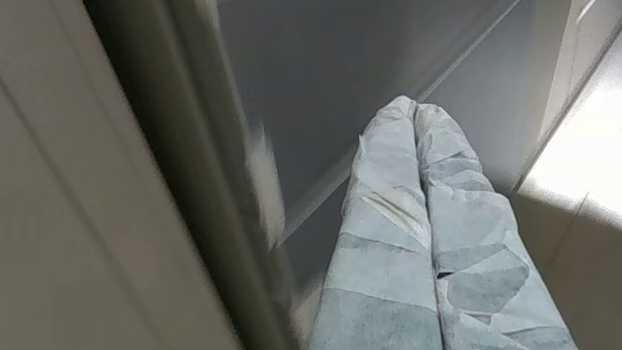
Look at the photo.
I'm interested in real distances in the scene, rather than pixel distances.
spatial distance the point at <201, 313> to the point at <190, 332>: 0.02 metres
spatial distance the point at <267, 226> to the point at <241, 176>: 0.06 metres
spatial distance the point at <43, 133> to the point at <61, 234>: 0.08 metres
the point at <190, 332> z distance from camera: 0.57 metres
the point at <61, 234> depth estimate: 0.42 metres
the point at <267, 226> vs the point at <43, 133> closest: the point at <43, 133>
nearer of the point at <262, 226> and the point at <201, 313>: the point at <262, 226>
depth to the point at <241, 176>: 0.45 metres
